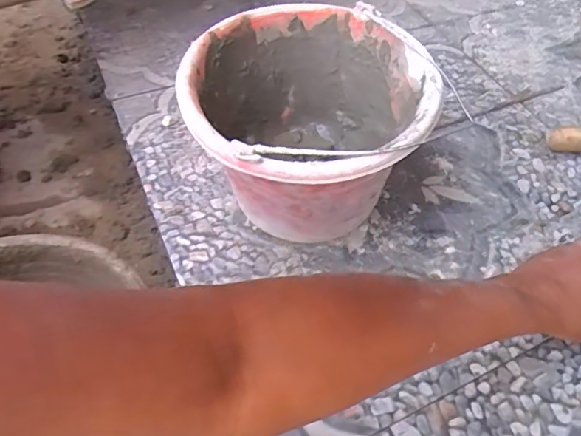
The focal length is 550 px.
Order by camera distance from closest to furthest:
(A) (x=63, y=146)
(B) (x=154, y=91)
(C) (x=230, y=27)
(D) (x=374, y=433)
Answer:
(D) (x=374, y=433) < (C) (x=230, y=27) < (B) (x=154, y=91) < (A) (x=63, y=146)

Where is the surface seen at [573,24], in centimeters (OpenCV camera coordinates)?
(44.8, -30.5, 81.1)

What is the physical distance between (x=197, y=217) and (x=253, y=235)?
6.3 centimetres

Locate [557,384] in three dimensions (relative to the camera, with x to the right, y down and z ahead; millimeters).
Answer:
(232, 143, 474)

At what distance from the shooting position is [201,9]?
32.98 inches

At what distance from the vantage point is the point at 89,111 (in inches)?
37.40

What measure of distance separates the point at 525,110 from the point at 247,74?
0.38 m

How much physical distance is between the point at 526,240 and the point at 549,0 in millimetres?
508

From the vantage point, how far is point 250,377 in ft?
0.97

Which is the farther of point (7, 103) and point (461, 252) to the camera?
point (7, 103)

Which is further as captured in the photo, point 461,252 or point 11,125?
point 11,125

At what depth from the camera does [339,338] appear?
0.32m

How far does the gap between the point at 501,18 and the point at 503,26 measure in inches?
0.93

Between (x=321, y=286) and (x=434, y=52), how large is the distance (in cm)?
57.3

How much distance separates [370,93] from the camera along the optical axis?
592 mm

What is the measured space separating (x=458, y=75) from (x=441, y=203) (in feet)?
0.81

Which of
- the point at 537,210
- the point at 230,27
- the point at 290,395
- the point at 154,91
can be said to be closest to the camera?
the point at 290,395

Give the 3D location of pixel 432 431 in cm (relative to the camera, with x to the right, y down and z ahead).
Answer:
(11.5, 17.0, 45.3)

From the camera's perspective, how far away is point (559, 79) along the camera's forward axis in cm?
73.4

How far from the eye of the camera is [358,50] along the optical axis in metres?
0.58

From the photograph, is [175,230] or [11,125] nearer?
[175,230]

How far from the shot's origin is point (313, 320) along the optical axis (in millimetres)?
313

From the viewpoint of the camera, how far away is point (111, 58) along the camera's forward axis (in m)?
0.75
